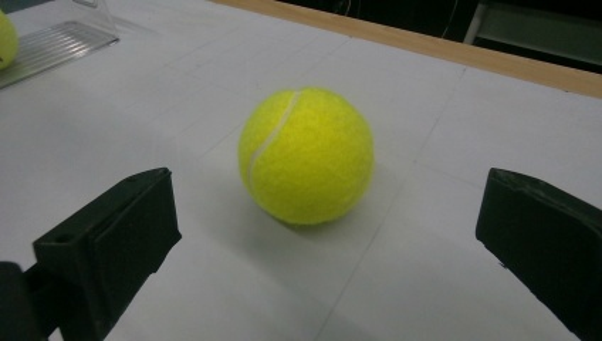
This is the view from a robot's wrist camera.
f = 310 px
The physical width of the yellow tennis ball near (305, 148) comes out to 6.0 centimeters.
The picture puts the yellow tennis ball near (305, 148) at a depth of 12.3 centimeters.
